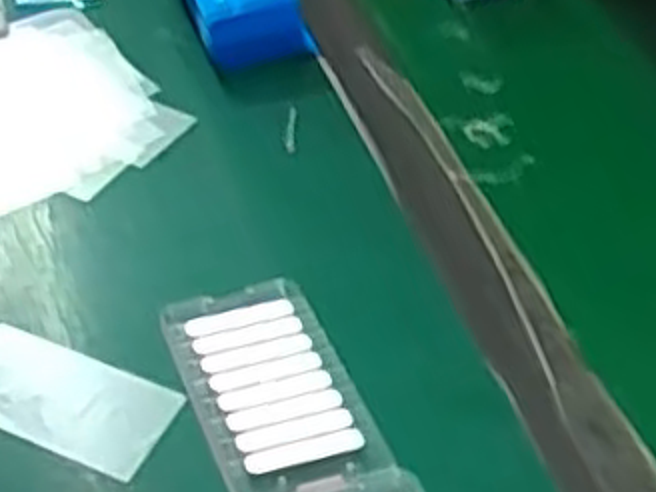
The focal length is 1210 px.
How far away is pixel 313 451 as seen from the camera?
0.508 metres

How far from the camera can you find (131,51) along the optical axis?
0.743m

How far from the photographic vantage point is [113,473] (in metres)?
0.504

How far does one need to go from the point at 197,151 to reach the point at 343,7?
0.666ft

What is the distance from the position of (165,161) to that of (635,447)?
0.294 m

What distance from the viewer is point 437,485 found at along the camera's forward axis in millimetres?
550

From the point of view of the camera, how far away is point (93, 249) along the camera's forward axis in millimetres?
611

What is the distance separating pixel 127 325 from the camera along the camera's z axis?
0.563m

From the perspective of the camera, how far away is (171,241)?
616 mm

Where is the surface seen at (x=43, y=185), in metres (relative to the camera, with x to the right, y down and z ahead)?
(-0.152, -0.033, 0.638)

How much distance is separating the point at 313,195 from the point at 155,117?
109 millimetres

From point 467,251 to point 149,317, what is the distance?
0.520 feet

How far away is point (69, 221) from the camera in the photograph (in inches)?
24.57

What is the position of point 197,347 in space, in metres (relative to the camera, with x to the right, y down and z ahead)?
(-0.060, 0.046, 0.552)

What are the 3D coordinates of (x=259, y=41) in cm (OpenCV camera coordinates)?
(-4.1, -11.9, 71.4)

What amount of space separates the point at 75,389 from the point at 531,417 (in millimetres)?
203

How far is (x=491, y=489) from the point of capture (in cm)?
54.0
